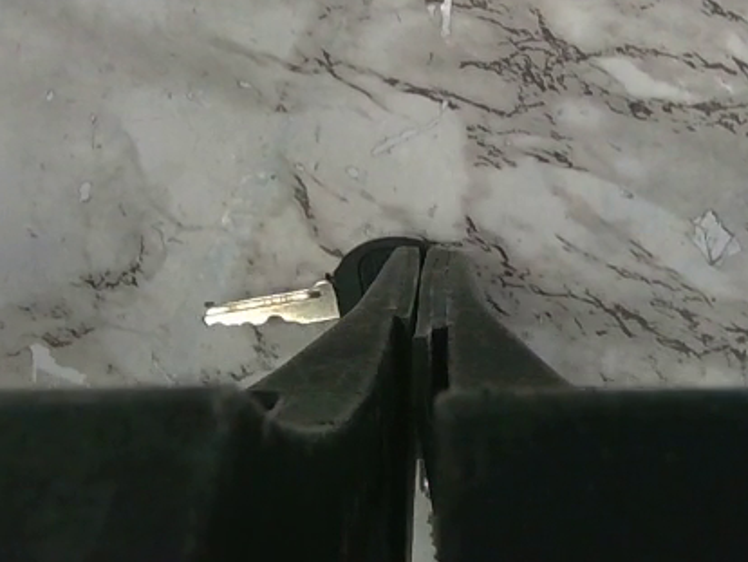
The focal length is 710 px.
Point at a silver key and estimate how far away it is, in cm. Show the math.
Pixel: (304, 306)
Edges: (218, 324), (334, 298)
Apparent size = √((334 - 218)² + (324 - 298)²) = 119 px
Actual size ≈ 2.9 cm
Depth = focal length · actual size / apparent size = 710 · 2.9 / 119 = 17.3 cm
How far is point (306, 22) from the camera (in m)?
0.156
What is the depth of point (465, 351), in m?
0.090
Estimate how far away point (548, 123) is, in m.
0.153
